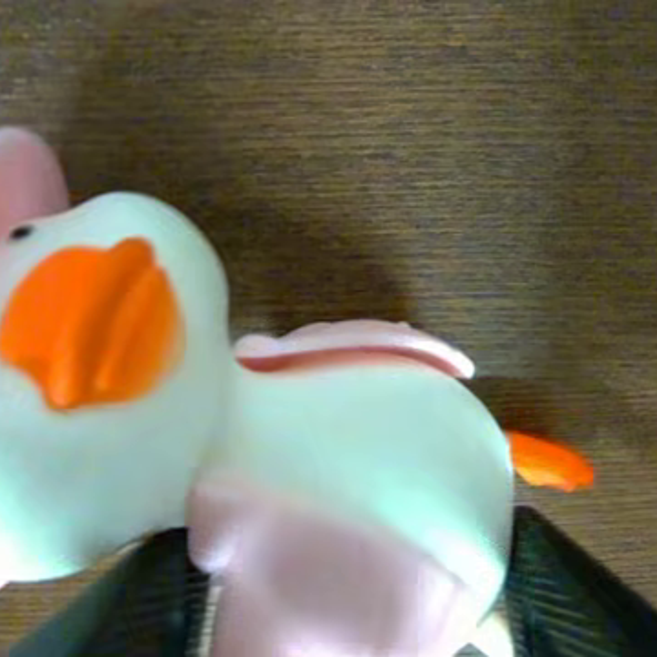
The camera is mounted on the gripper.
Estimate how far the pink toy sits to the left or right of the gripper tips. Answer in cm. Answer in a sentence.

My estimate is 3.9 cm to the left.

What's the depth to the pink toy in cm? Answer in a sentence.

That's 7.1 cm.

